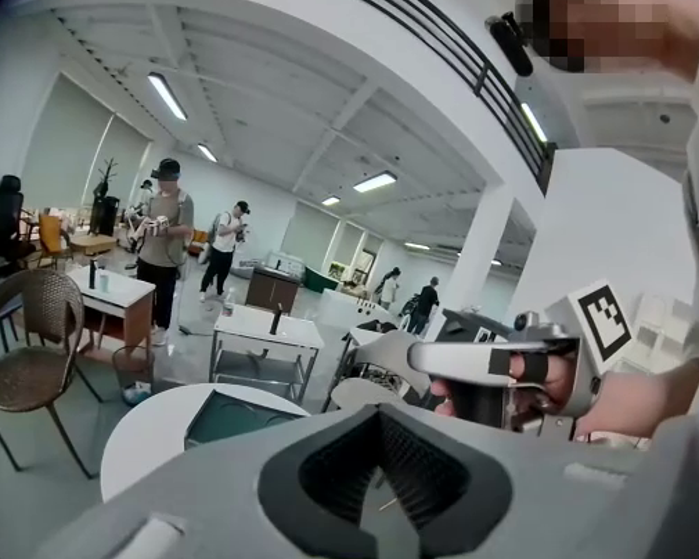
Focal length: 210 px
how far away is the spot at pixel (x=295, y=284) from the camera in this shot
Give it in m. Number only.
3.538
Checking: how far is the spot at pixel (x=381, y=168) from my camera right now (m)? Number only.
3.113
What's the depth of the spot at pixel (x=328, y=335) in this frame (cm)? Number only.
358.5
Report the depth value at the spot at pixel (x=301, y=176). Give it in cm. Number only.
448.6
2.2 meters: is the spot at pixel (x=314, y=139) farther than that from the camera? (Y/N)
Y
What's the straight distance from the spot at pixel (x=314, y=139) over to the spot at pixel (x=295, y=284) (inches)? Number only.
91.1
